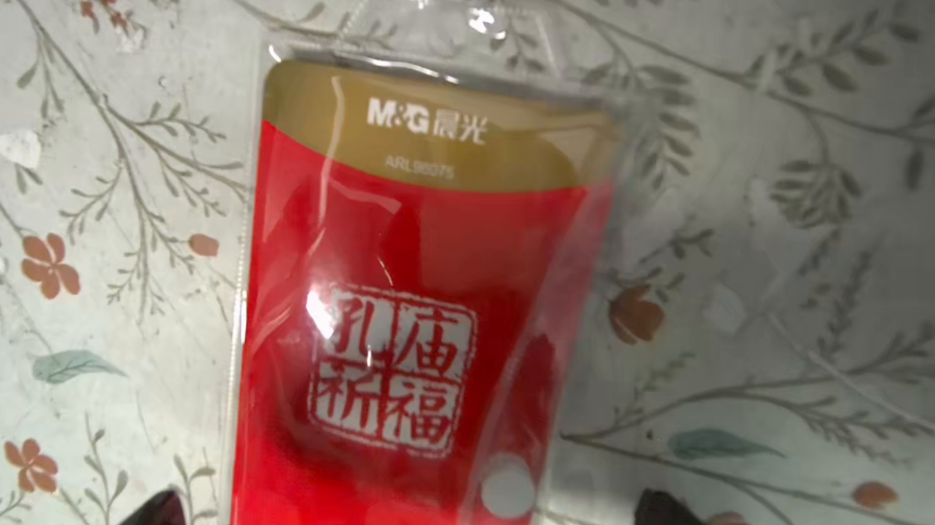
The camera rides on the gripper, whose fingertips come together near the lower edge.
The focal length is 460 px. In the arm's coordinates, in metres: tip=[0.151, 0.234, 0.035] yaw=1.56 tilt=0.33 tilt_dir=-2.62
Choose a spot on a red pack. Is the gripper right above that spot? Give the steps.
Red pack: pixel (421, 354)
Where the gripper would land: (420, 472)
Offset right in the picture ≈ 0.001 m
Offset up in the picture ≈ 0.028 m
Picture right, in the arm's axes = (cos(yaw), sin(yaw)) = (cos(1.56), sin(1.56)) = (0.011, 1.000)
Picture up, in the arm's axes = (-sin(yaw), cos(yaw)) = (-1.000, 0.011)
Move = offset right · picture right + offset up · picture up = 0.001 · (0.011, 1.000) + 0.028 · (-1.000, 0.011) = (-0.028, 0.001) m
Target = tip + move = (0.151, 0.234) + (-0.028, 0.001) = (0.123, 0.235) m
Distance to move = √((-0.028)² + 0.001²) = 0.028 m
Lined up (within 0.02 m)? 0.028 ≥ 0.02, so no
